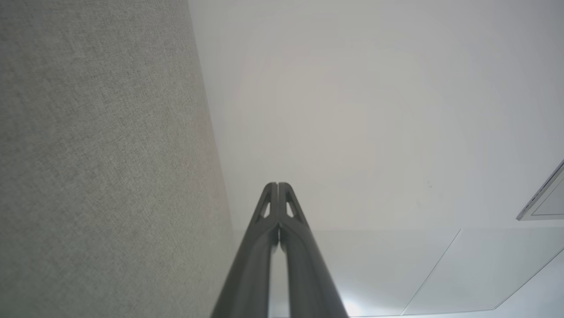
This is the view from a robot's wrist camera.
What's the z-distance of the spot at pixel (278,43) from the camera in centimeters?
46.8 cm.
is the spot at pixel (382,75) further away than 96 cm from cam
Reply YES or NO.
NO.
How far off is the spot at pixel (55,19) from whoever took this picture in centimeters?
12.2 cm.
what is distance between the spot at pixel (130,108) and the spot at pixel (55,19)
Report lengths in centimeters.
7.7 cm.
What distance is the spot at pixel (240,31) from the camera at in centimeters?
46.6 cm.
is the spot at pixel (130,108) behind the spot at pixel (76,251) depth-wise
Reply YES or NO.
YES.
